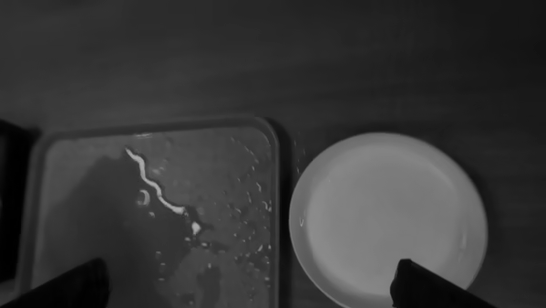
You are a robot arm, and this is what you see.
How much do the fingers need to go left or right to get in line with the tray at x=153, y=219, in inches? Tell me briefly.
About 5.4 inches left, I think.

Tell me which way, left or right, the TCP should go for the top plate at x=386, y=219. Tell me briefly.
Right, that's it.

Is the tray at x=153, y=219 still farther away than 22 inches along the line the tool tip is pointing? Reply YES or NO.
NO

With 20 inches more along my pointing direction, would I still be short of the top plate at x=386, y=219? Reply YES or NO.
NO

